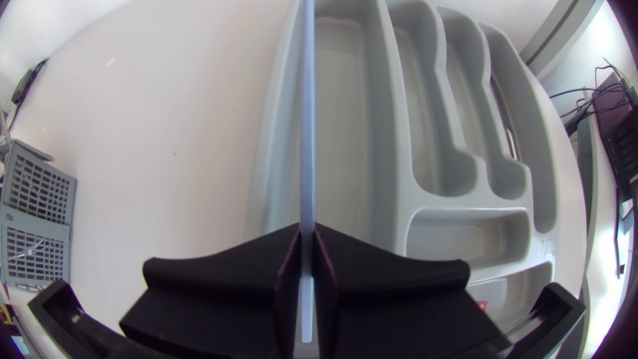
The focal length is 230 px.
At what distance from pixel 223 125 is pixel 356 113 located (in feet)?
0.383

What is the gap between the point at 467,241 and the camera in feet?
0.475

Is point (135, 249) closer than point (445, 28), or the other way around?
point (135, 249)

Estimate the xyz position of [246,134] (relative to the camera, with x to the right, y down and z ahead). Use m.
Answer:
(-0.053, -0.029, 0.185)

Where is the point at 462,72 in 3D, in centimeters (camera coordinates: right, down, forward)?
(18.4, -11.6, 21.1)

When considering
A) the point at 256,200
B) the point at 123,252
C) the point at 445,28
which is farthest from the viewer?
the point at 445,28

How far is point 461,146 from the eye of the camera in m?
0.155

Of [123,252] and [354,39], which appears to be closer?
[123,252]

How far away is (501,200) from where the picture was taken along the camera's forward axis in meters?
0.119

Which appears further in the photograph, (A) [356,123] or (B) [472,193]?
(A) [356,123]

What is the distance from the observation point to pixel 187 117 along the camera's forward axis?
19.2 cm

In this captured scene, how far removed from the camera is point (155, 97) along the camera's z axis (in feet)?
0.663

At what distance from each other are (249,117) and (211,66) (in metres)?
0.089

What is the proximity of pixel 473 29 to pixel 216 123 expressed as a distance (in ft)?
1.000

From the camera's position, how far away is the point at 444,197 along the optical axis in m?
0.121

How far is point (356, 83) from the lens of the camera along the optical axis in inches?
7.95

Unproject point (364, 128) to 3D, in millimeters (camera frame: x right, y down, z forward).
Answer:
(46, -34, 185)

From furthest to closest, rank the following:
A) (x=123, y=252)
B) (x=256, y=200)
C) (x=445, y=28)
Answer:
1. (x=445, y=28)
2. (x=123, y=252)
3. (x=256, y=200)

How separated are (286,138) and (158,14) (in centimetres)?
38.3

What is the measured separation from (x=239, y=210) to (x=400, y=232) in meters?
0.114

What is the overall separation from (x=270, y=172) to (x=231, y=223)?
6.4 cm

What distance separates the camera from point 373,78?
0.607 feet

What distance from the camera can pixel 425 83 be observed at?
0.657ft
